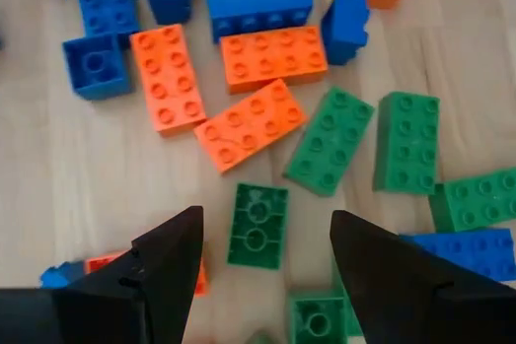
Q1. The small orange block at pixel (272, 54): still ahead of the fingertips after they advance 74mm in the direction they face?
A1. yes

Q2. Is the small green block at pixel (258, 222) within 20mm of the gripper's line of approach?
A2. no

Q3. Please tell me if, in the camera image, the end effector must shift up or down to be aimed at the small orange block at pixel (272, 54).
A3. I'd say up.

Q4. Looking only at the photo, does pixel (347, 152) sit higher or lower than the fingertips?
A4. In the photo, pixel (347, 152) appears higher than the fingertips.

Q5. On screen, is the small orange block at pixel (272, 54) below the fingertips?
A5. No.

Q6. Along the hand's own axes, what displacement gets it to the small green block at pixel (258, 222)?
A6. Move the gripper 2mm to the left, 35mm down and 66mm forward.

